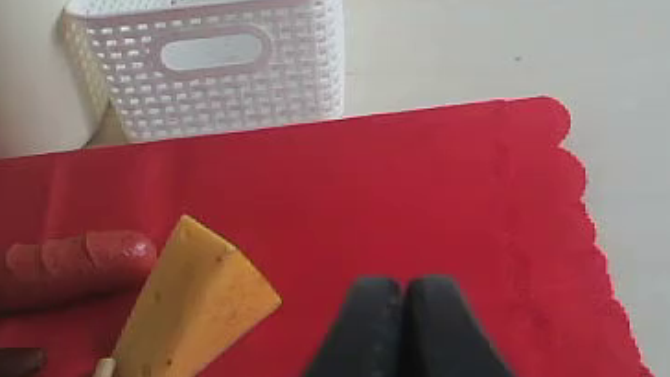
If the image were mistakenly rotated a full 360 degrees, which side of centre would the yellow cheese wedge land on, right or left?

left

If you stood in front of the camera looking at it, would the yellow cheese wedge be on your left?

no

